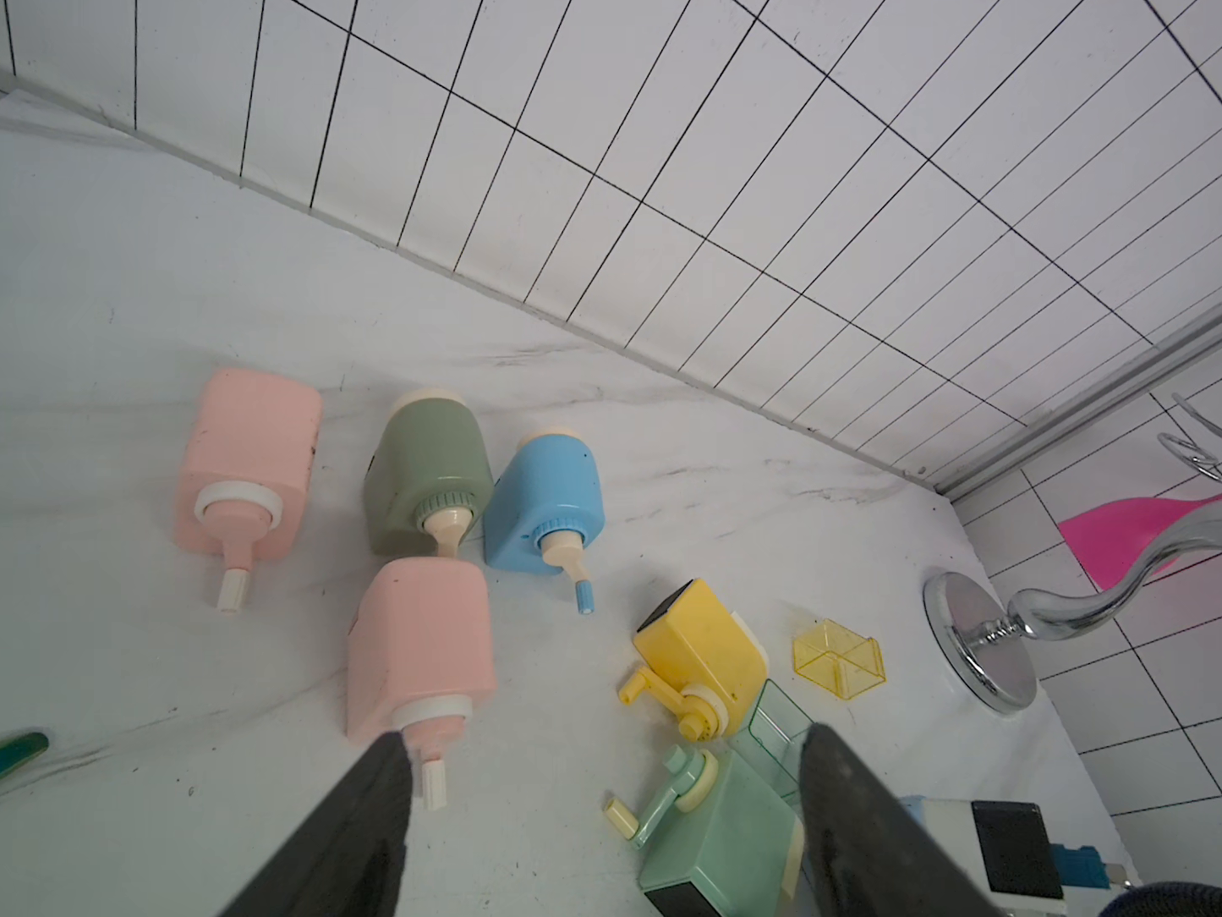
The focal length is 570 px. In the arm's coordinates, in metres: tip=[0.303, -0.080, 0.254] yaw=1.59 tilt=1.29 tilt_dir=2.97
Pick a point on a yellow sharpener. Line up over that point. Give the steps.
Yellow sharpener: at (700, 652)
Spot straight below the gripper: (288, 910)
Error right in the image ~ 0.209 m
Error up in the image ~ 0.133 m
Image right, in the arm's axes = (cos(yaw), sin(yaw)) = (cos(1.59), sin(1.59)) = (-0.019, 1.000)
Image up, in the arm's axes = (-sin(yaw), cos(yaw)) = (-1.000, -0.019)
Move = error right * image right + error up * image up = 0.209 * (-0.019, 1.000) + 0.133 * (-1.000, -0.019) = (-0.137, 0.206) m
Goal = tip + move = (0.303, -0.080) + (-0.137, 0.206) = (0.166, 0.126) m
Distance to move = sqrt((-0.137)**2 + 0.206**2) = 0.247 m
Lined up to begin with (within 0.02 m)? 0.247 >= 0.02, so no
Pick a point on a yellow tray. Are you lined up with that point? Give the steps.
Yellow tray: at (838, 659)
Spot straight below the gripper: (288, 910)
Error right in the image ~ 0.364 m
Error up in the image ~ 0.165 m
Image right, in the arm's axes = (cos(yaw), sin(yaw)) = (cos(1.59), sin(1.59)) = (-0.019, 1.000)
Image up, in the arm's axes = (-sin(yaw), cos(yaw)) = (-1.000, -0.019)
Move = error right * image right + error up * image up = 0.364 * (-0.019, 1.000) + 0.165 * (-1.000, -0.019) = (-0.172, 0.361) m
Goal = tip + move = (0.303, -0.080) + (-0.172, 0.361) = (0.131, 0.281) m
Distance to move = sqrt((-0.172)**2 + 0.361**2) = 0.400 m
Lined up (within 0.02 m)? 0.400 >= 0.02, so no
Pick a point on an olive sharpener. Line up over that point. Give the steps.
Olive sharpener: at (428, 473)
Spot straight below the gripper: (288, 910)
Error right in the image ~ 0.000 m
Error up in the image ~ 0.166 m
Image right, in the arm's axes = (cos(yaw), sin(yaw)) = (cos(1.59), sin(1.59)) = (-0.019, 1.000)
Image up, in the arm's axes = (-sin(yaw), cos(yaw)) = (-1.000, -0.019)
Move = error right * image right + error up * image up = 0.000 * (-0.019, 1.000) + 0.166 * (-1.000, -0.019) = (-0.166, -0.003) m
Goal = tip + move = (0.303, -0.080) + (-0.166, -0.003) = (0.137, -0.083) m
Distance to move = sqrt((-0.166)**2 + (-0.003)**2) = 0.166 m
Lined up to begin with (within 0.02 m)? 0.166 >= 0.02, so no
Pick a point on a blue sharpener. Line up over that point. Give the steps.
Blue sharpener: at (546, 498)
Spot straight below the gripper: (288, 910)
Error right in the image ~ 0.071 m
Error up in the image ~ 0.178 m
Image right, in the arm's axes = (cos(yaw), sin(yaw)) = (cos(1.59), sin(1.59)) = (-0.019, 1.000)
Image up, in the arm's axes = (-sin(yaw), cos(yaw)) = (-1.000, -0.019)
Move = error right * image right + error up * image up = 0.071 * (-0.019, 1.000) + 0.178 * (-1.000, -0.019) = (-0.179, 0.068) m
Goal = tip + move = (0.303, -0.080) + (-0.179, 0.068) = (0.124, -0.012) m
Distance to move = sqrt((-0.179)**2 + 0.068**2) = 0.191 m
Lined up to begin with (within 0.02 m)? 0.191 >= 0.02, so no
